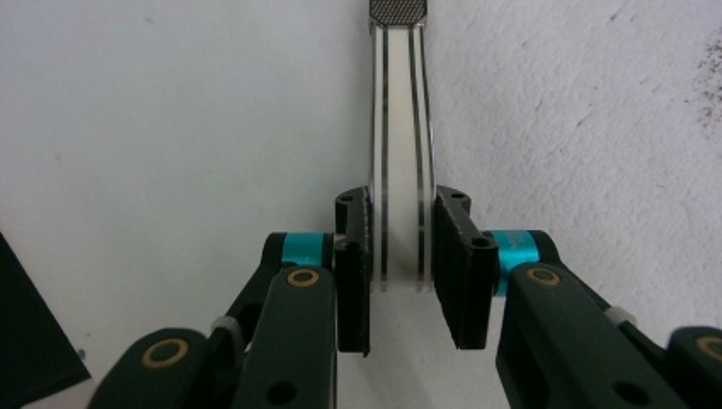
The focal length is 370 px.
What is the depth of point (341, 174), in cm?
11.5
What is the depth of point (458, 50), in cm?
11.4
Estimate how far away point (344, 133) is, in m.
0.115
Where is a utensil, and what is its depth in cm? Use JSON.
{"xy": [397, 171], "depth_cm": 9.1}
